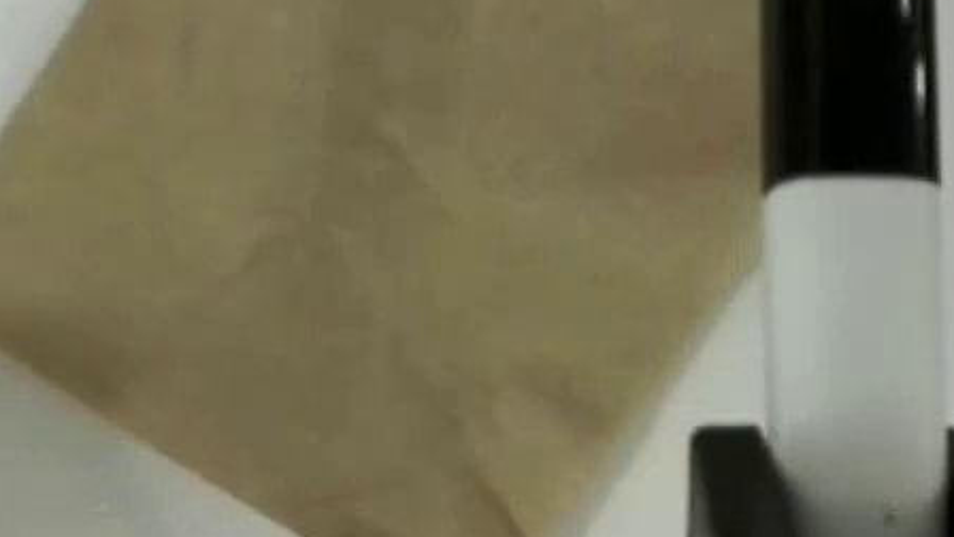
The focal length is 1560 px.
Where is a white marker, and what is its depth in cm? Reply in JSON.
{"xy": [850, 88], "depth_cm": 15.3}
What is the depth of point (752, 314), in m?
0.237
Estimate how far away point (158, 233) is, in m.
0.235
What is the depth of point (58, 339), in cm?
23.7
